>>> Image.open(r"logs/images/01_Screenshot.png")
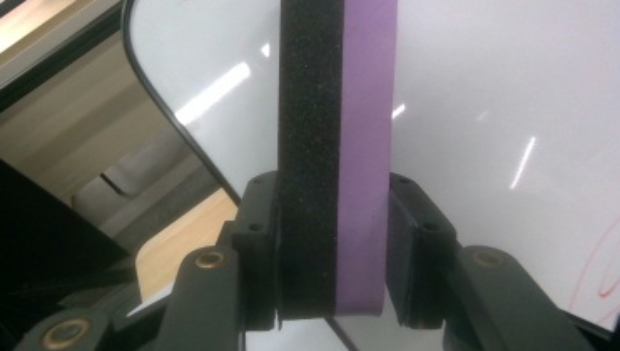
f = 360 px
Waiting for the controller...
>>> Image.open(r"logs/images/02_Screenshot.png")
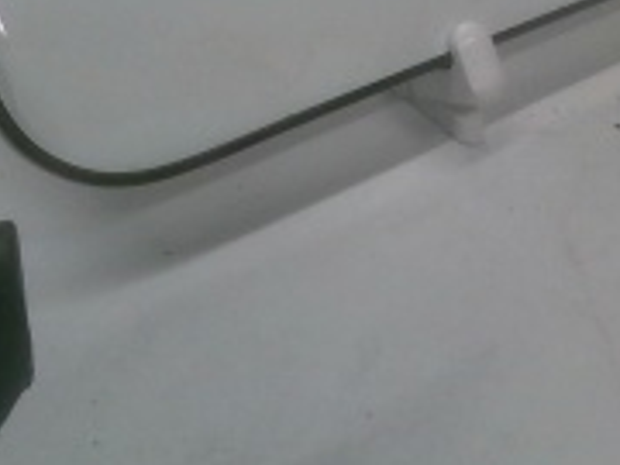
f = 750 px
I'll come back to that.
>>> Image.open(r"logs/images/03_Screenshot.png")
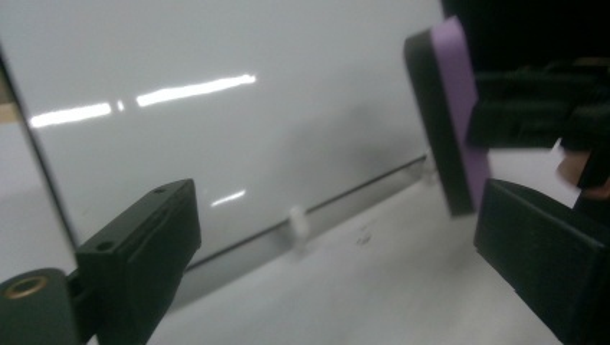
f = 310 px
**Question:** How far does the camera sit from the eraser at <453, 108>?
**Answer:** 151 mm

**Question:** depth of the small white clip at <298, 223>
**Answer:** 220 mm

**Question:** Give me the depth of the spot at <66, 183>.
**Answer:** 156 mm

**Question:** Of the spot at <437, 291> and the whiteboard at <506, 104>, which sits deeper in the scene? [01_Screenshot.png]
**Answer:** The whiteboard at <506, 104>

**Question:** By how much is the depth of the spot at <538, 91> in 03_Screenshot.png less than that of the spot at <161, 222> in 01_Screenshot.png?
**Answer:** 1304 mm

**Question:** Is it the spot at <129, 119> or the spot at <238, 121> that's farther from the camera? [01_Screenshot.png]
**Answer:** The spot at <129, 119>

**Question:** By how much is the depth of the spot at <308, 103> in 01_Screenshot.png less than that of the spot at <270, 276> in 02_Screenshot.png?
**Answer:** 114 mm

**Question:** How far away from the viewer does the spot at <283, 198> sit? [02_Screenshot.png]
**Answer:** 206 mm

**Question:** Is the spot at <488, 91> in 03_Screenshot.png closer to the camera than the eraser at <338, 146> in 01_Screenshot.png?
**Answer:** No

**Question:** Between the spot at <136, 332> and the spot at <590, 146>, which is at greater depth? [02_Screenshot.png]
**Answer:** The spot at <590, 146>

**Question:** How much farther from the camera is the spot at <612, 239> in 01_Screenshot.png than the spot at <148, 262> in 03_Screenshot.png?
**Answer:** 107 mm

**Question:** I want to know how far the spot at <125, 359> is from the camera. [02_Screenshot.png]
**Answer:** 170 mm

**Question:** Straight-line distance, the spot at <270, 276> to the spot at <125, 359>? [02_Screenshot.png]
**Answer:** 41 mm

